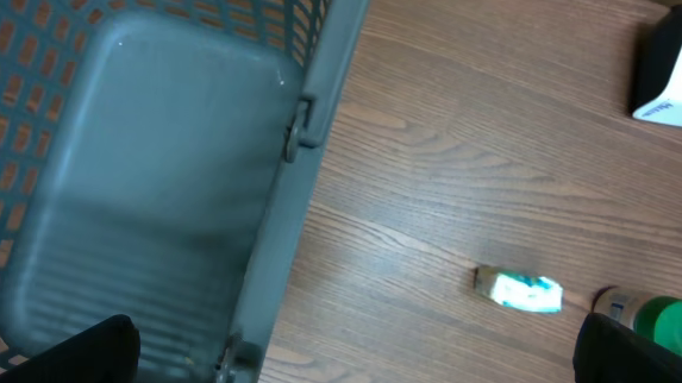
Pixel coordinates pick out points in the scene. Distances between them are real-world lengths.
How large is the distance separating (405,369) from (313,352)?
104 millimetres

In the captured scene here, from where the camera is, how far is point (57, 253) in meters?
0.38

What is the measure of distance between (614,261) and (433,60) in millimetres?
321

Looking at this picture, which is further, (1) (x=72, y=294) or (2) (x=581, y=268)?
(2) (x=581, y=268)

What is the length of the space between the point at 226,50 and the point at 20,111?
0.19 meters

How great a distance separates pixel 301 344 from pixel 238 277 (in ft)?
0.34

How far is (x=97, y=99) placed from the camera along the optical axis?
401mm

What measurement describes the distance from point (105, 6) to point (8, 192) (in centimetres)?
19.8

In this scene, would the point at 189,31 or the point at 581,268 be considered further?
the point at 581,268

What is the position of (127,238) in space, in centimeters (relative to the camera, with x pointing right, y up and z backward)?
(-21.6, -4.8, -39.1)

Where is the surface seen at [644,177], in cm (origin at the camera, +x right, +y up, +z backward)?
(36.8, 1.7, -46.2)

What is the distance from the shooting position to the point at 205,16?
1.261 feet

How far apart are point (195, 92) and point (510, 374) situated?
0.47 meters

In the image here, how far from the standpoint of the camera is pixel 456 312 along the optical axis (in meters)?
0.43

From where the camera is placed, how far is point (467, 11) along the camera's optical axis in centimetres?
46.7

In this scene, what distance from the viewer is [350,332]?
1.389 ft

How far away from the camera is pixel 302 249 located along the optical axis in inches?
16.87

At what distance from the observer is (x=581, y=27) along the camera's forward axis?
47.5cm

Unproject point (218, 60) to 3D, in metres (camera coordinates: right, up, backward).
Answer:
(-0.130, 0.140, -0.415)

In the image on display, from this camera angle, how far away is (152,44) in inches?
16.17
